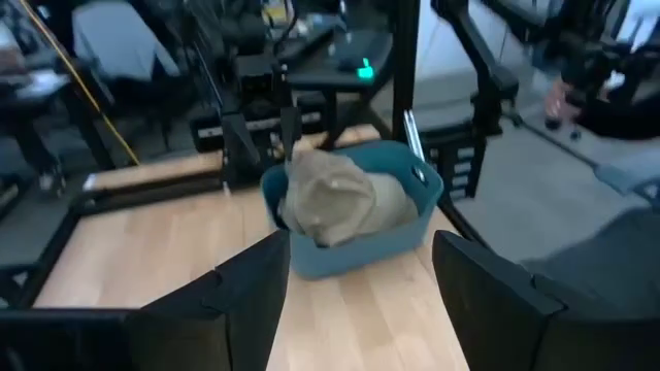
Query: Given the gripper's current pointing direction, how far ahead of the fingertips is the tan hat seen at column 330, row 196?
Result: 39.6 cm in the pointing direction.
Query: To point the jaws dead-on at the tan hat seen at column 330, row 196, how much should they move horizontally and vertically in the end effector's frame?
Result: Move 1.6 cm to the left and 13.6 cm down.
